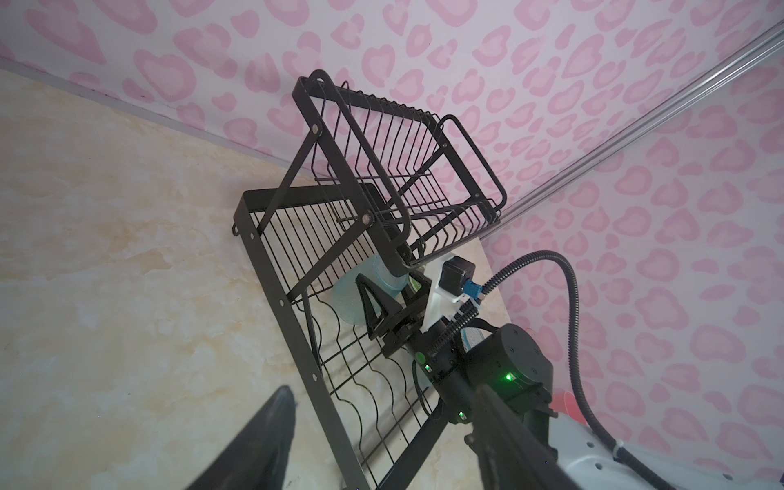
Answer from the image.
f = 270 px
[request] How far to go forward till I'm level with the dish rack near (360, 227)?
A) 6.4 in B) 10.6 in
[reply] A)
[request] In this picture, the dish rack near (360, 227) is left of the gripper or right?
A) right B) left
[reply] B)
